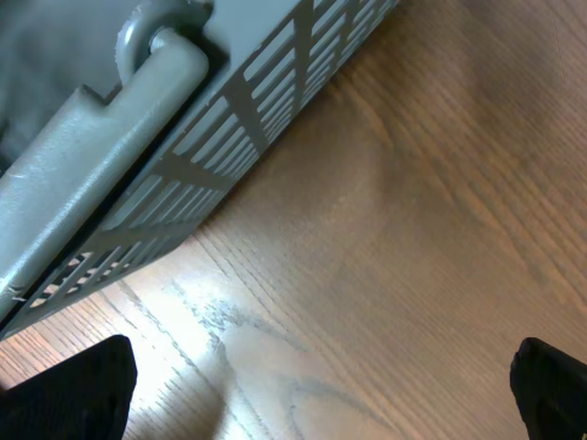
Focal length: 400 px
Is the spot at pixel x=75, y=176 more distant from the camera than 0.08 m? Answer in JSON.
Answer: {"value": true}
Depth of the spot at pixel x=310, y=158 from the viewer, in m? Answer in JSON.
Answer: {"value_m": 0.349}
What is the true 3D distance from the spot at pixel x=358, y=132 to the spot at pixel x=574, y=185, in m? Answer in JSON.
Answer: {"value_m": 0.199}
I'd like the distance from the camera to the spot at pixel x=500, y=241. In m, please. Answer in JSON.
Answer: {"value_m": 0.339}
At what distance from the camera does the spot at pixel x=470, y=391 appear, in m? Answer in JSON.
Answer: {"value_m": 0.337}
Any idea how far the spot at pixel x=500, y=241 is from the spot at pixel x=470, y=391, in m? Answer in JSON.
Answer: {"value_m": 0.135}
